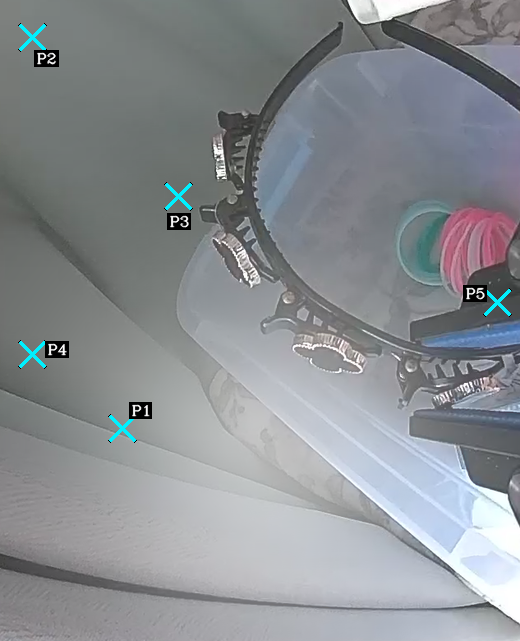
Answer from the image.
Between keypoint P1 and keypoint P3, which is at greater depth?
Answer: keypoint P3
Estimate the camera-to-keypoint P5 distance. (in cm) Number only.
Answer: 7.9
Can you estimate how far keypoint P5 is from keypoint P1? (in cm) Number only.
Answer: 30.2
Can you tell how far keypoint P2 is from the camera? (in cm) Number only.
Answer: 27.7
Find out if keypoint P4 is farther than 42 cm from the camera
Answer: Nope
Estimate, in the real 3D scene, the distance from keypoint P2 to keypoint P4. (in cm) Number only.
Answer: 21.5
